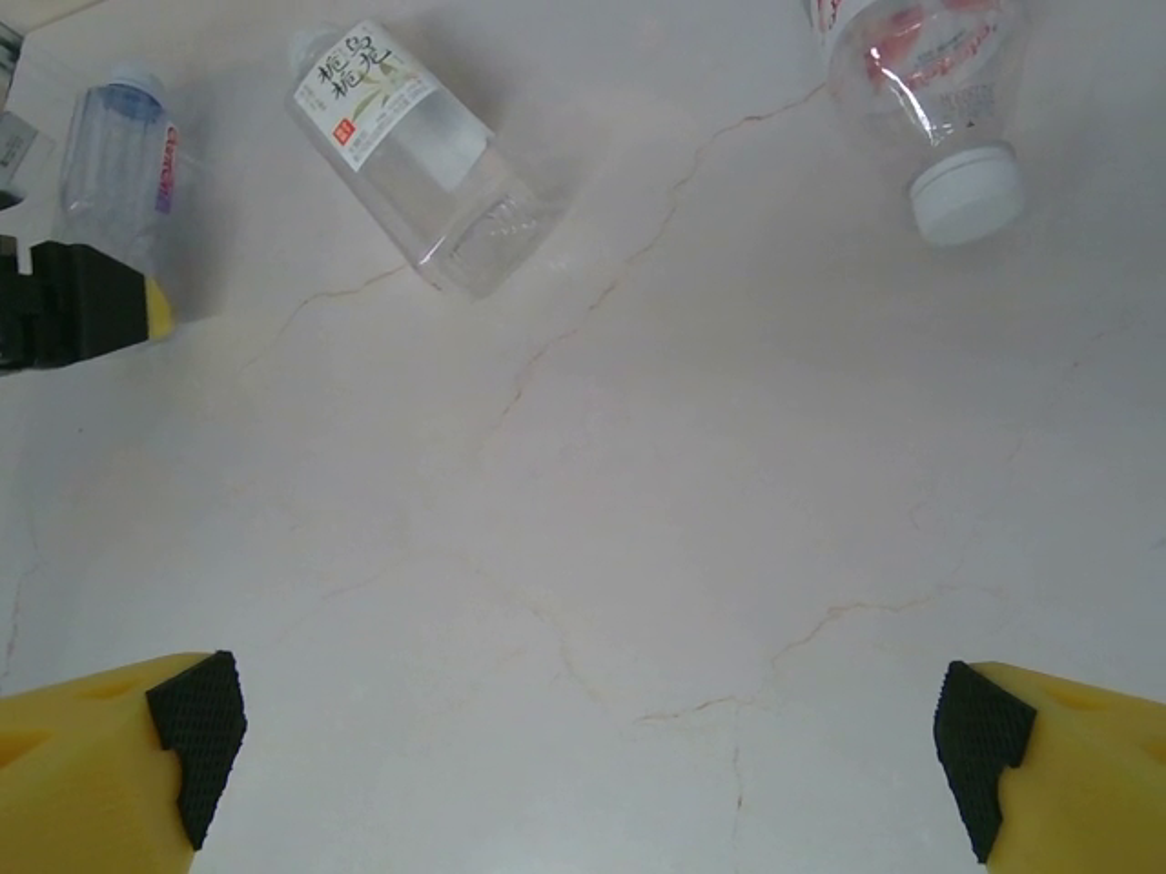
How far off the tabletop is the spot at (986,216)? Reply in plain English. Its height is 1.4in.
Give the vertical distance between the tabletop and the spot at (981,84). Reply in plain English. Its height is 1.8in.
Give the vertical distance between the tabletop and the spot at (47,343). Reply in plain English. It's 3.4in up.
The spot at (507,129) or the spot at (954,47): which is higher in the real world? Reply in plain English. It's the spot at (954,47).
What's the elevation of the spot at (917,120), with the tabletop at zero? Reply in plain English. It's 1.7in up.
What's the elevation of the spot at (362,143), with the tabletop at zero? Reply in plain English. Its height is 2.0in.
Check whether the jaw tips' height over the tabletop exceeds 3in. yes
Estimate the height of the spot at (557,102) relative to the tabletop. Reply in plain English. Its height is 0.0in.
